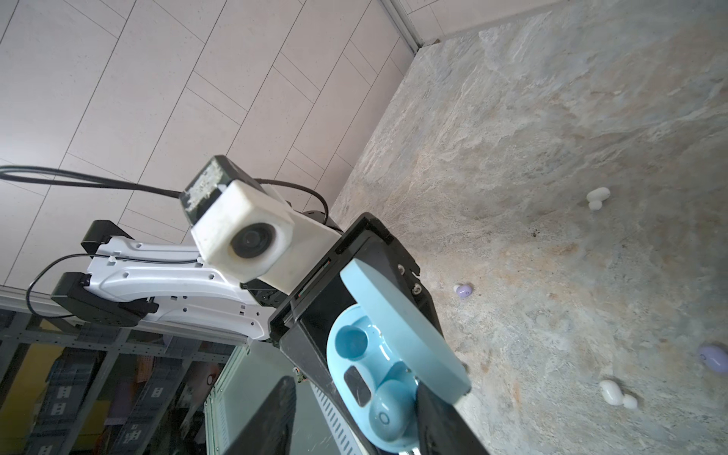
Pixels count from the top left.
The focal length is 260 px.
Q1. What's the depth to the earbud located at (387,410)? No need to be exact.
A1. Approx. 95 millimeters

Q2. What's the depth to the surface at (287,69)? No need to be exact.
A2. Approx. 658 millimeters

Q3. What's the depth to the surface at (333,94)? No need to be exact.
A3. Approx. 734 millimeters

Q4. What's the depth to the surface at (163,313)? No need to be exact.
A4. Approx. 377 millimeters

Q5. What's the depth to the surface at (60,419)? No need to be exact.
A5. Approx. 1597 millimeters

Q6. What's the depth to the surface at (609,41)? No need to be exact.
A6. Approx. 384 millimeters

